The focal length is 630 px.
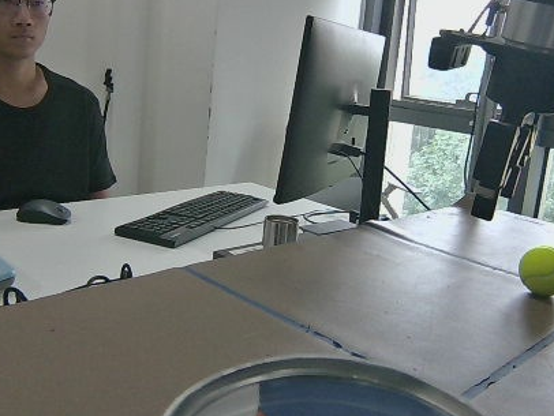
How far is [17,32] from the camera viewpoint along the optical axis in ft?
4.449

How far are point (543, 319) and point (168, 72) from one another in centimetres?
213.1

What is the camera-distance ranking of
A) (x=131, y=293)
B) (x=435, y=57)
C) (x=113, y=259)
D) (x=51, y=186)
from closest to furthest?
(x=435, y=57)
(x=131, y=293)
(x=113, y=259)
(x=51, y=186)

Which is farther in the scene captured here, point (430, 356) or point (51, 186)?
point (51, 186)

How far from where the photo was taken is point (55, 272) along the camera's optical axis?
105.5 cm

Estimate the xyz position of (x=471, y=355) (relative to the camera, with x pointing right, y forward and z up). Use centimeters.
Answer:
(20.1, 66.5, -15.2)

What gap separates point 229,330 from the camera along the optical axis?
66.9cm

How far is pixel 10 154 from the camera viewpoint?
143.5 cm

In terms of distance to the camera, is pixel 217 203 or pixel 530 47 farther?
pixel 217 203

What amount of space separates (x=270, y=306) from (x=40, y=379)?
27.8cm

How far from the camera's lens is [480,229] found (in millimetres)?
1192

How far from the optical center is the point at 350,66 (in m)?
1.233

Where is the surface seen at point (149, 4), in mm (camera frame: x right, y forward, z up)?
(-538, 2644, 858)

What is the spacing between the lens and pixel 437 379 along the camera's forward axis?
606 millimetres

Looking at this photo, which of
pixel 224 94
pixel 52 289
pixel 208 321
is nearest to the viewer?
pixel 208 321

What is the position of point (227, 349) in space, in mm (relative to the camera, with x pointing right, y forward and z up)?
(-48, 624, -137)

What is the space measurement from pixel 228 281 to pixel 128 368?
249 millimetres

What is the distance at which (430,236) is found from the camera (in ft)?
3.653

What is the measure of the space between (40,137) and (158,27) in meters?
1.289

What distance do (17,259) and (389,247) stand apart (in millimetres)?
628

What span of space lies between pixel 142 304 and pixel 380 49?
35.46 inches

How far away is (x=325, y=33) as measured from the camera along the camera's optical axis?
1.077m
